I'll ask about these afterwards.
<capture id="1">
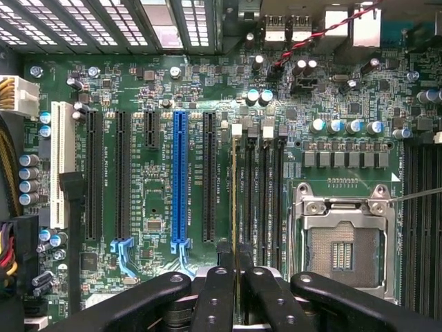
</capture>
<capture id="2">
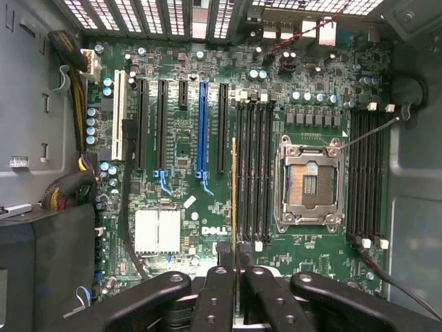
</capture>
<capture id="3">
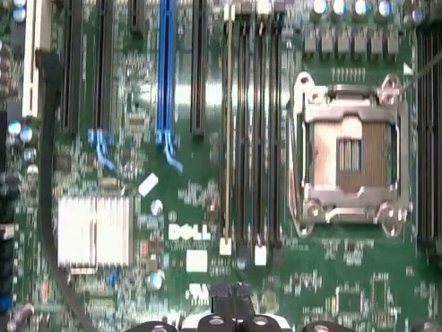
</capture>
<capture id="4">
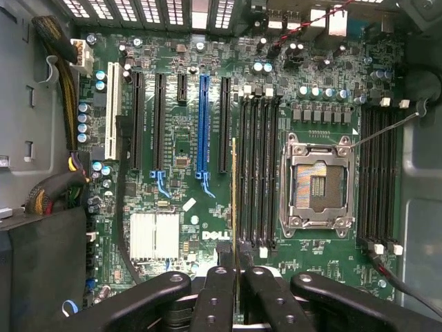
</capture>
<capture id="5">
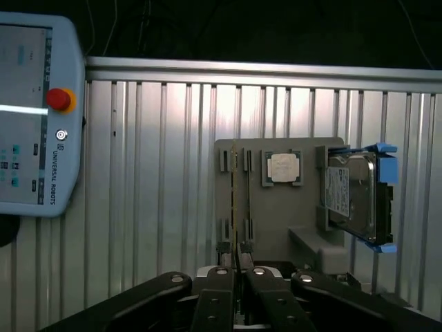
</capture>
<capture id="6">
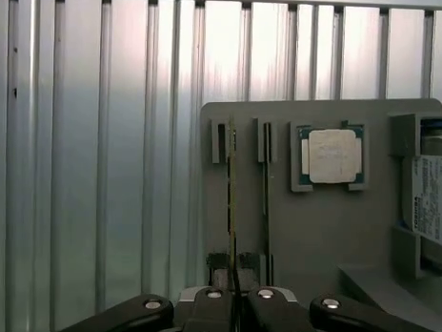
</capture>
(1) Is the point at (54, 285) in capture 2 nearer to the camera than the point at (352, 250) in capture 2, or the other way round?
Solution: The point at (54, 285) in capture 2.
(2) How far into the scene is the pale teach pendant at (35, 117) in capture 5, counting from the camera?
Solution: 400mm.
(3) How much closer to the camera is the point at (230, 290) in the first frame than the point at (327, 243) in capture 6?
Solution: 231mm.
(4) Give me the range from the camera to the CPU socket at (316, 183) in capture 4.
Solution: 270mm.
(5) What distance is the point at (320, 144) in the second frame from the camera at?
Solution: 291mm.
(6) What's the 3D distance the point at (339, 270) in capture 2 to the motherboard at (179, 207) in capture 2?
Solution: 188mm.
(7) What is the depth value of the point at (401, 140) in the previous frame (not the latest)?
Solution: 441mm.
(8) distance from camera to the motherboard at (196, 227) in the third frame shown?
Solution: 221mm.
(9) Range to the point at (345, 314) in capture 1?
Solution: 87mm.
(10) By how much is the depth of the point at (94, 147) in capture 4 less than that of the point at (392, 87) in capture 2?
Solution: 51mm.
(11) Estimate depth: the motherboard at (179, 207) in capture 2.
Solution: 278mm.
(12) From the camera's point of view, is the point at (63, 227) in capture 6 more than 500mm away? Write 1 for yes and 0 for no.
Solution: 0
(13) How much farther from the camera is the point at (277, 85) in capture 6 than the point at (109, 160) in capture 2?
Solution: 55mm.
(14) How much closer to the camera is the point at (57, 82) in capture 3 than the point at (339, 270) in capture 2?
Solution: 83mm.
